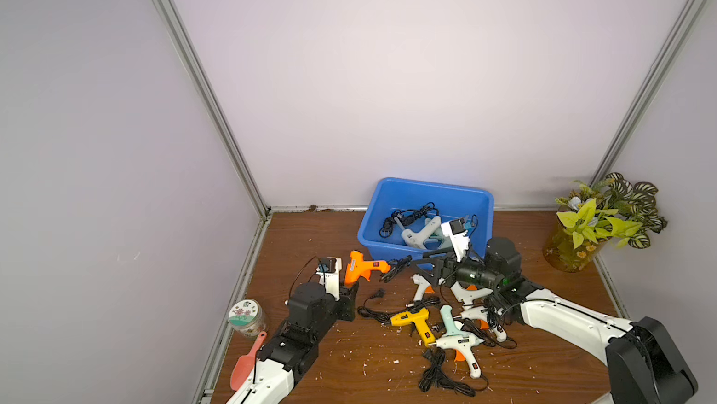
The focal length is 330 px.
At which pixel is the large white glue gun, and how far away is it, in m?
(418, 239), 1.110 m
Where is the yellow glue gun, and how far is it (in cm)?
(419, 317), 94.1 cm
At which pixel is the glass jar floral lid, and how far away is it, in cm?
(246, 316), 88.1 cm
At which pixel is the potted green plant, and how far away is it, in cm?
(597, 215), 95.2 cm
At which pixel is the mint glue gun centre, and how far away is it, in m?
(451, 328), 0.913 m
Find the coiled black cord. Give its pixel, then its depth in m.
(436, 355), 0.870 m
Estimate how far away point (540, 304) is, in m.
0.599
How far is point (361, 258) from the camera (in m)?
0.808
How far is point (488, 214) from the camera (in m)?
1.056
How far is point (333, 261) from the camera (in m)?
0.711
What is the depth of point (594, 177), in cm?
114.2
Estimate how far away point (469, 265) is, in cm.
72.4
